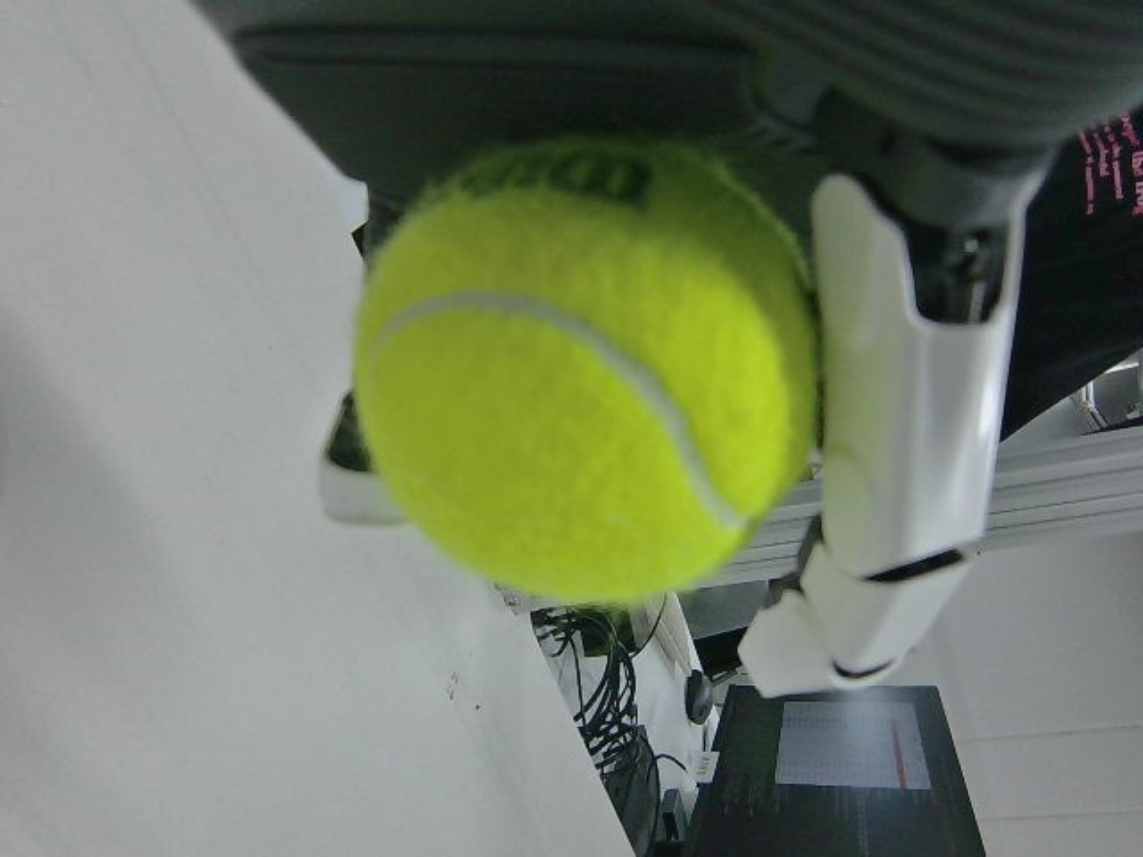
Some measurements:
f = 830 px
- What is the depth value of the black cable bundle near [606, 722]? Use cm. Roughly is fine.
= 90
